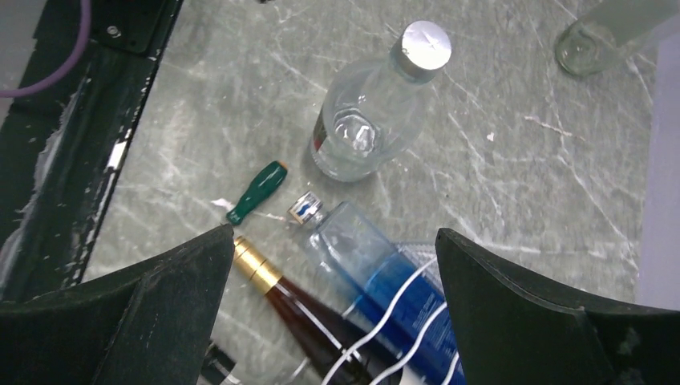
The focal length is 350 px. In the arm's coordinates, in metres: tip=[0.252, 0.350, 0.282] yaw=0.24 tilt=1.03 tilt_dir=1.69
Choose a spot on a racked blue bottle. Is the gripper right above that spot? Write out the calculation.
Racked blue bottle: at (346, 245)
Going straight down, the gripper lands at: (296, 239)
Error right in the picture ≈ 0.045 m
Error up in the picture ≈ -0.006 m
Picture right, in the arm's axes = (cos(yaw), sin(yaw)) = (cos(0.24), sin(0.24)) = (0.971, 0.238)
Picture up, in the arm's axes = (-sin(yaw), cos(yaw)) = (-0.238, 0.971)
Move = error right × picture right + error up × picture up = 0.045 × (0.971, 0.238) + (-0.006) × (-0.238, 0.971) = (0.045, 0.005) m
Target = tip + move = (0.252, 0.350) + (0.045, 0.005) = (0.297, 0.355) m
Length of the move = √(0.045² + 0.005²) = 0.045 m
Lined up (within 0.02 m)? 0.045 ≥ 0.02, so no
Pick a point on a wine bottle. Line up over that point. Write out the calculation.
Wine bottle: at (324, 333)
Going straight down, the gripper lands at: (296, 239)
Error right in the picture ≈ 0.027 m
Error up in the picture ≈ -0.095 m
Picture right, in the arm's axes = (cos(yaw), sin(yaw)) = (cos(0.24), sin(0.24)) = (0.971, 0.238)
Picture up, in the arm's axes = (-sin(yaw), cos(yaw)) = (-0.238, 0.971)
Move = error right × picture right + error up × picture up = 0.027 × (0.971, 0.238) + (-0.095) × (-0.238, 0.971) = (0.049, -0.086) m
Target = tip + move = (0.252, 0.350) + (0.049, -0.086) = (0.301, 0.264) m
Length of the move = √(0.049² + (-0.086)²) = 0.099 m
Already lined up (within 0.02 m)? 0.099 ≥ 0.02, so no
